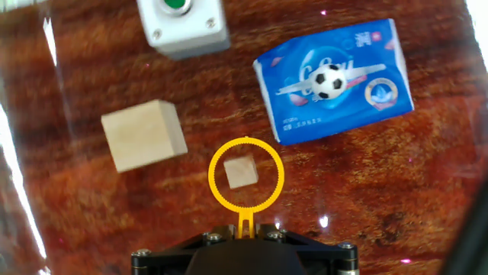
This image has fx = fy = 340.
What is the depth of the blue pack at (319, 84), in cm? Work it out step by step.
Real size ≈ 14.7 cm
Endpoints: (264, 100), (404, 60)
Size in the image = √((404 - 264)² + (100 - 60)²) = 146 px
Depth = focal length · real size / size in the image = 340 · 14.7 / 146 = 34.2 cm
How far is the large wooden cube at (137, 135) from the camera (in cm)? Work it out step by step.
Real size ≈ 7.8 cm
Endpoints: (109, 144), (179, 123)
Size in the image = √((179 - 109)² + (144 - 123)²) = 73 px
Depth = focal length · real size / size in the image = 340 · 7.8 / 73 = 36.3 cm
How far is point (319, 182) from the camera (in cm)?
39.9
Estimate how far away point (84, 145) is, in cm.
41.4
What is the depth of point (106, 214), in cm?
41.5
